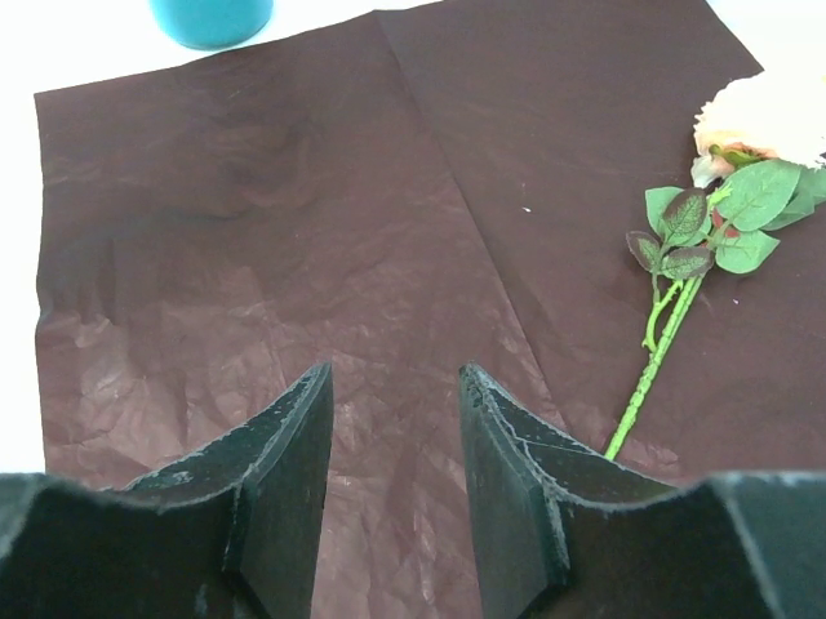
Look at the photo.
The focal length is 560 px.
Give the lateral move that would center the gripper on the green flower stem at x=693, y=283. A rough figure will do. Right by 7 inches
